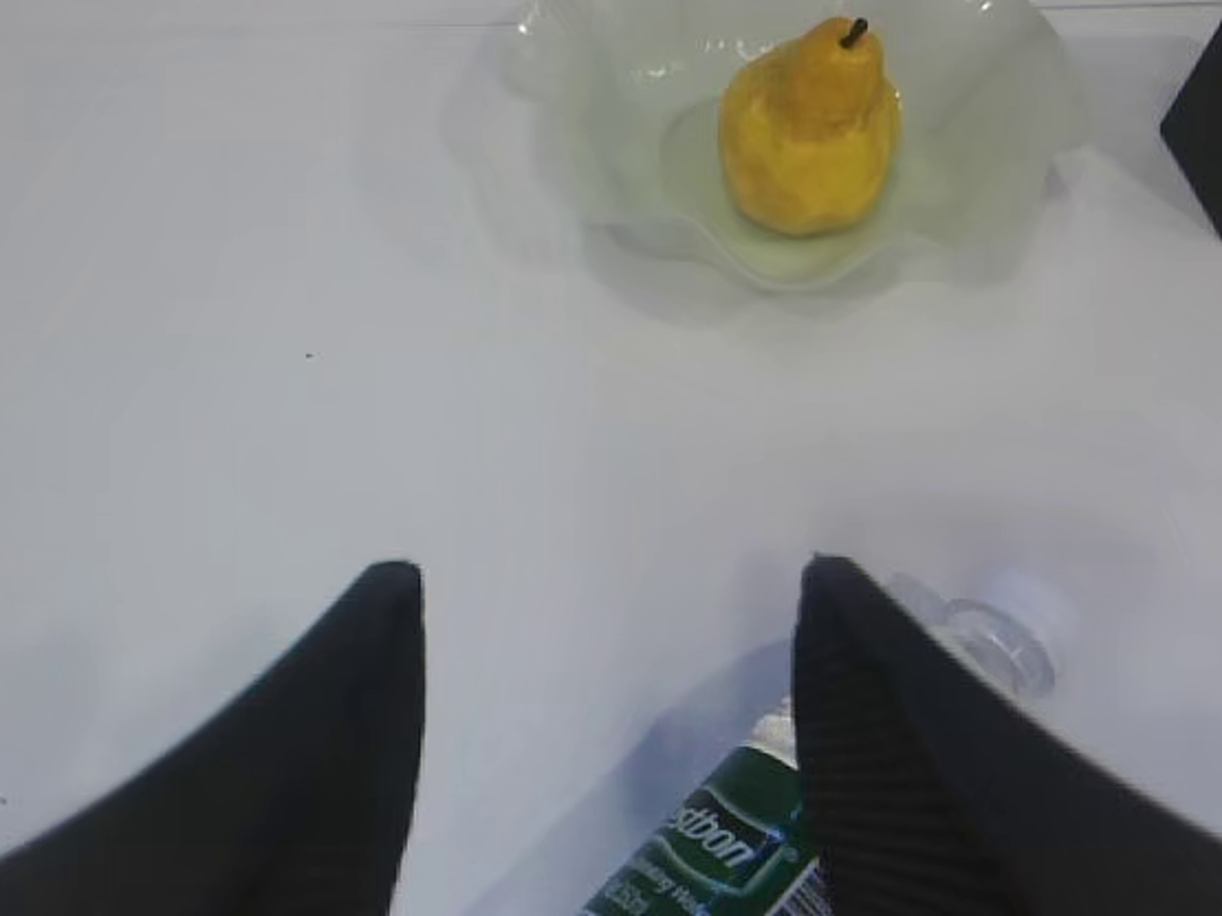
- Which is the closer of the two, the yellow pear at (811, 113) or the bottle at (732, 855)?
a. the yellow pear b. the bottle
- b
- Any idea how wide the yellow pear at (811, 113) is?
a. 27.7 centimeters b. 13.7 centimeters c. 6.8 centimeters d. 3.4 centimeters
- c
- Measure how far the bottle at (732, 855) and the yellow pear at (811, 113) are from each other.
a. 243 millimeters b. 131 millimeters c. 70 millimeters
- a
